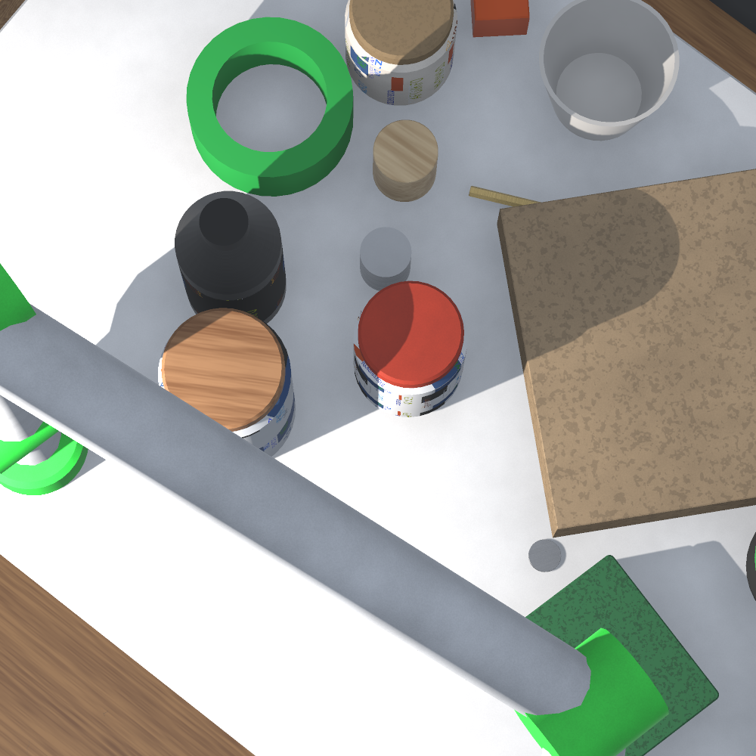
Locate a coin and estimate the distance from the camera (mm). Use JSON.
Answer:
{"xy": [544, 556], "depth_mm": 1737}

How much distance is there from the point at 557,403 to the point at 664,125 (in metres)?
0.22

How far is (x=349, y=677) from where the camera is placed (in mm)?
1722

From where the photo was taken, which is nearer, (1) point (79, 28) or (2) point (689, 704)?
(2) point (689, 704)

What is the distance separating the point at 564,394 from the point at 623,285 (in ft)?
0.27

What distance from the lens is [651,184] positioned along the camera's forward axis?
1.79 meters

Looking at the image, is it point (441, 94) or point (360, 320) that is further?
point (441, 94)

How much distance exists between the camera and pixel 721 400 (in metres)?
1.72

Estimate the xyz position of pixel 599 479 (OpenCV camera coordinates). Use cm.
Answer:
(14.3, 6.5, 170.7)

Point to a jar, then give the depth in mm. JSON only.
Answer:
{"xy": [409, 348], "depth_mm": 1660}

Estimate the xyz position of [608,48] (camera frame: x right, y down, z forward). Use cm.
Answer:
(15.6, -22.3, 179.5)

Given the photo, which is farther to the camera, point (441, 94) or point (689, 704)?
point (441, 94)

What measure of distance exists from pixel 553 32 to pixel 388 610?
23.57 inches

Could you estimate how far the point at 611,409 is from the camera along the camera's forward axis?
171.6cm

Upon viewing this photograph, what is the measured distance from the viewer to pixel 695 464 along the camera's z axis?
171.0 cm

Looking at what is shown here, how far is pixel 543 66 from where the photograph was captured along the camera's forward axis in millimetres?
1723

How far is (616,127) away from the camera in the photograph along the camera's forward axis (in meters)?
1.72

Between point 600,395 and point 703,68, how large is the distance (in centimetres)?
25.0

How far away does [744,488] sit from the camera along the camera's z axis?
170.7cm
